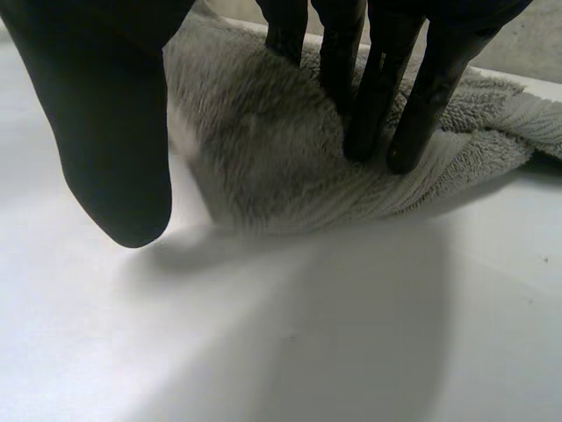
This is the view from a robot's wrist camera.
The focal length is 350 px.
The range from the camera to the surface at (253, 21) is 805mm.
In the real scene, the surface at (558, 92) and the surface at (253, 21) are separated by 620mm, point to point.
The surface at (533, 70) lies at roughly 526mm from the camera.
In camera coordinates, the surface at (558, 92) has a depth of 479mm.
